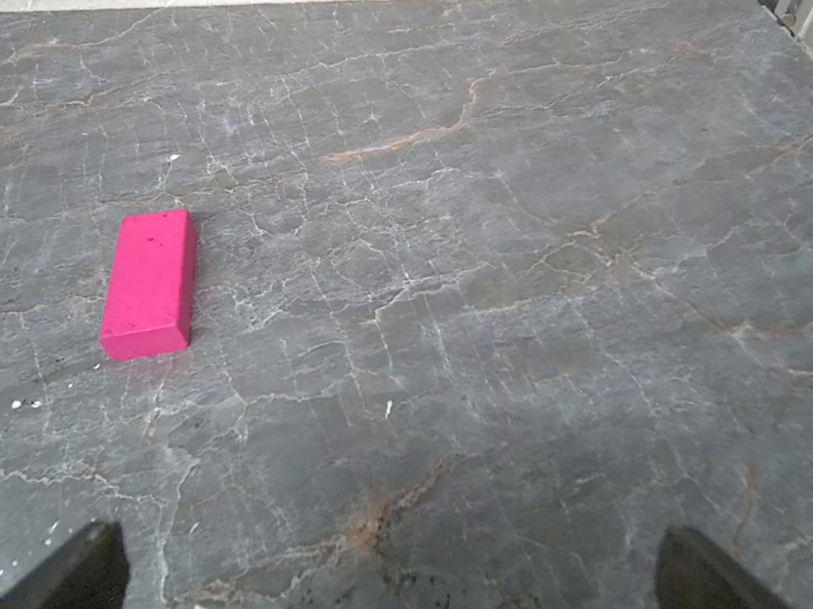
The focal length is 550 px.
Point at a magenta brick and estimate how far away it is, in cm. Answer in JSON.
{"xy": [146, 320], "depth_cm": 20.6}
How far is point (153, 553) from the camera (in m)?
0.169
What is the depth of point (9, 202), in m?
0.270
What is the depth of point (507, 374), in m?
0.204
